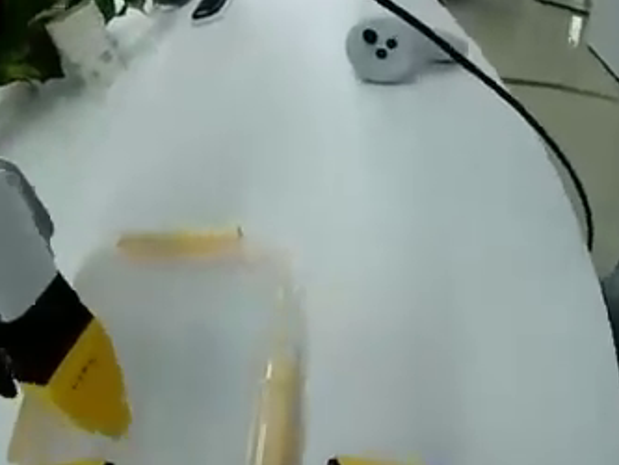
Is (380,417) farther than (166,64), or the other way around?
(166,64)

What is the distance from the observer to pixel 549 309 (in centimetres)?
21.4

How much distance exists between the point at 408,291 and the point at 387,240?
0.038m

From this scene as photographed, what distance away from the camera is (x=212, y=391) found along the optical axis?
201 millimetres

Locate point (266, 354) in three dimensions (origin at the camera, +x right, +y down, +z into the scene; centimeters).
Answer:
(-2.3, 6.8, 21.4)

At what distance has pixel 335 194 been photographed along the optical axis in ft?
0.926

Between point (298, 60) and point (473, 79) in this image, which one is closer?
point (473, 79)

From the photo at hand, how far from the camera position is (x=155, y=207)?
29.4 cm

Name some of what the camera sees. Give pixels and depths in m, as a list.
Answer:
- container (197,425): 0.190 m
- white table (430,257): 0.244 m

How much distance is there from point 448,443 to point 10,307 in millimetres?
200

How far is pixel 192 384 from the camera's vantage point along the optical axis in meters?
0.205

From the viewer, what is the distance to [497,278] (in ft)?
0.758

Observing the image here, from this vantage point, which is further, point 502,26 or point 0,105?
point 502,26

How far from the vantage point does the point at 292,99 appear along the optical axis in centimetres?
36.2

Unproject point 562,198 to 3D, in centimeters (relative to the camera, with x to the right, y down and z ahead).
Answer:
(20.4, -3.3, 26.7)

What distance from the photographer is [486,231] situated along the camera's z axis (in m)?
0.253

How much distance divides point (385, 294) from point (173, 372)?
134 millimetres

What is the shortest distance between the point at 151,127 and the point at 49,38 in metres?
0.233
